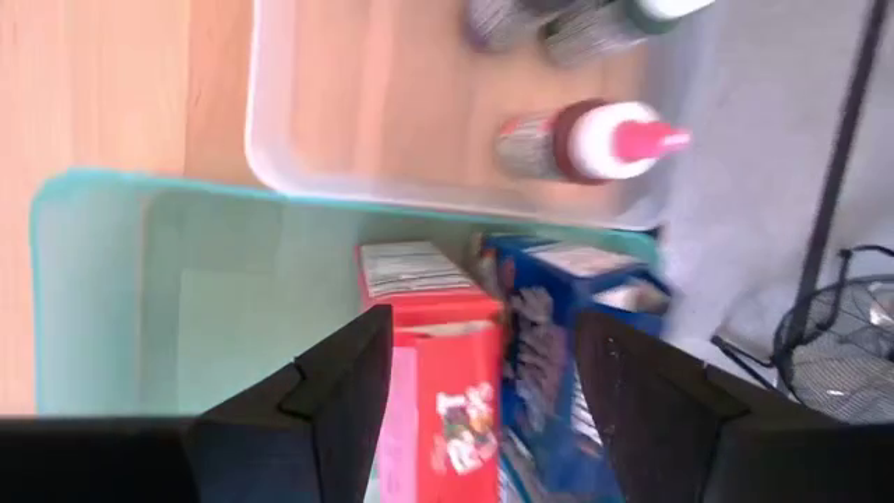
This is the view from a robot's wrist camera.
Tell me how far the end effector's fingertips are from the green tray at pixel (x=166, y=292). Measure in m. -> approx. 0.195 m
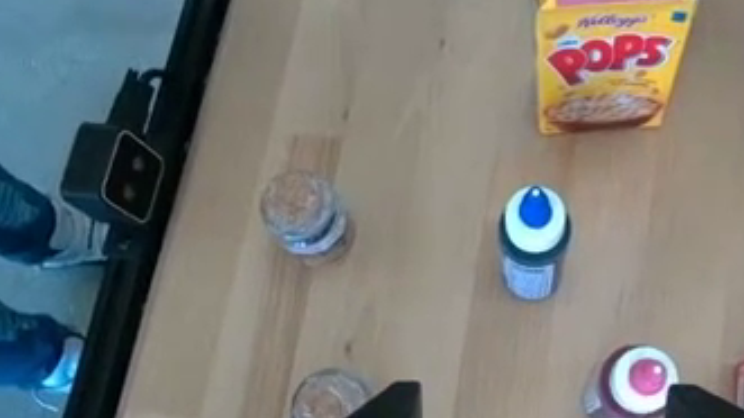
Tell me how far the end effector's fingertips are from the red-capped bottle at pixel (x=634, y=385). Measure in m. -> approx. 0.202 m
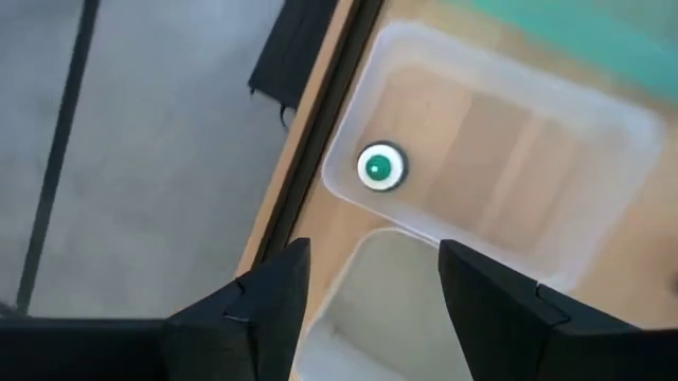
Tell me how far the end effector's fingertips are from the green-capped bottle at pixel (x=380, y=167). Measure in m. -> approx. 0.100 m
